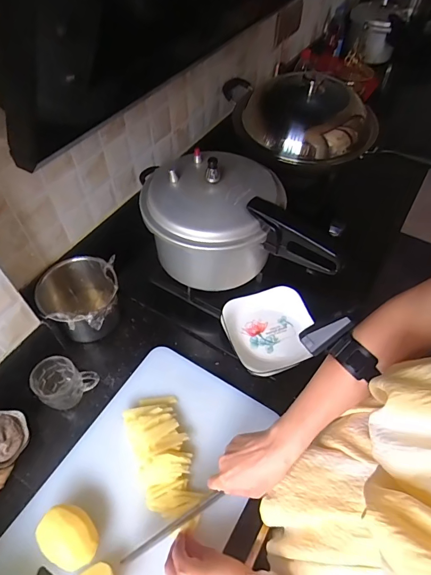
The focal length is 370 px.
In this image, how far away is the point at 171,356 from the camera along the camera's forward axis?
0.743 metres

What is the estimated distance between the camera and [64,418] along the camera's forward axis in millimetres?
696

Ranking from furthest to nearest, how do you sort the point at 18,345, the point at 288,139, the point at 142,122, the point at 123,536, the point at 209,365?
the point at 288,139 > the point at 142,122 > the point at 209,365 > the point at 18,345 > the point at 123,536

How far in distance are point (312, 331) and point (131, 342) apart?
0.436 metres

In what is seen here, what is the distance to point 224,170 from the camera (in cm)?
68.9

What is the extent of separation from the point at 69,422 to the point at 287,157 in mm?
742

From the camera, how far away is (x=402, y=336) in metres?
0.433

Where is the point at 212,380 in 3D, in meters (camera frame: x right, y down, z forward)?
(-0.007, 0.182, 0.719)

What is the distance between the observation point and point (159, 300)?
3.292ft

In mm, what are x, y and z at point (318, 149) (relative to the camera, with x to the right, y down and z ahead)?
(246, -329, 878)

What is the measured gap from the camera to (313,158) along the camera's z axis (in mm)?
873

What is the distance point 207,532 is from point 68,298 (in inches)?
19.07

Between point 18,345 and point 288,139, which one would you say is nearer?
point 18,345

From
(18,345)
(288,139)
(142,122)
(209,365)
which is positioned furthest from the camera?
(288,139)

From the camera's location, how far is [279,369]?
2.251 feet

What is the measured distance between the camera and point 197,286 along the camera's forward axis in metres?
0.738

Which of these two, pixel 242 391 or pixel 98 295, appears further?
pixel 98 295

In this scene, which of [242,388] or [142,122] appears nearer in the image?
[242,388]

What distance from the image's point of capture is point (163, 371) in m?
0.726

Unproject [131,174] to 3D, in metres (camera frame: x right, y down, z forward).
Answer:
(-0.195, -0.261, 0.856)

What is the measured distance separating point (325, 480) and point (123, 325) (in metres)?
0.518

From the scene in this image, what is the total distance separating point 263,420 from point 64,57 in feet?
2.445

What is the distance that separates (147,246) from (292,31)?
3.222ft
